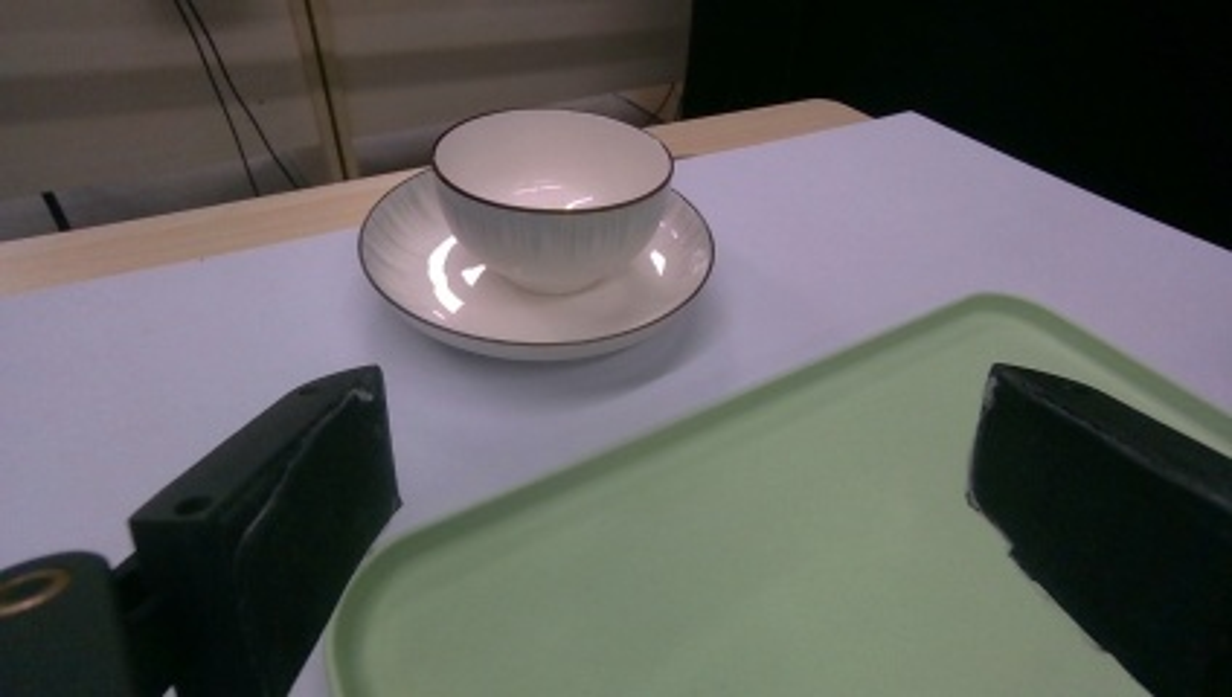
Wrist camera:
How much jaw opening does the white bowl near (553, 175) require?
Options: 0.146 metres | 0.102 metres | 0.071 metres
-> 0.102 metres
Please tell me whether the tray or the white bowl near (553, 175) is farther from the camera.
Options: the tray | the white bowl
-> the white bowl
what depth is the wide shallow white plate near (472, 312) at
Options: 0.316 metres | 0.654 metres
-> 0.316 metres
